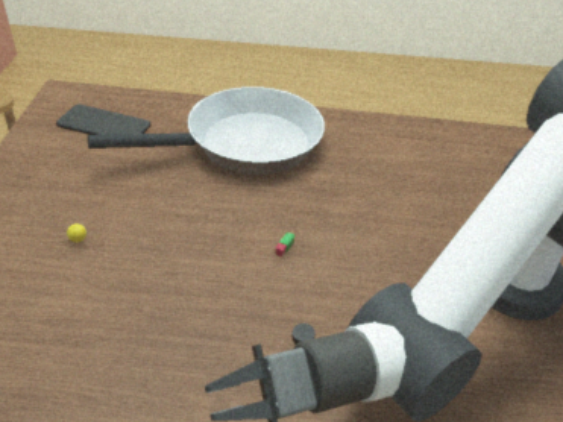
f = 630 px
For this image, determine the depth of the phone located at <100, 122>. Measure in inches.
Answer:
About 46.2 inches.
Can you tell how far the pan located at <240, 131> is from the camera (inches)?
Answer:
About 46.4 inches.
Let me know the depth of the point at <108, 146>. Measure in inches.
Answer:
About 40.7 inches.
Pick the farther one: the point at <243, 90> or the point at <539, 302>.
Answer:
The point at <243, 90>.
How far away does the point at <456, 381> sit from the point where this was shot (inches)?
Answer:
About 26.0 inches.
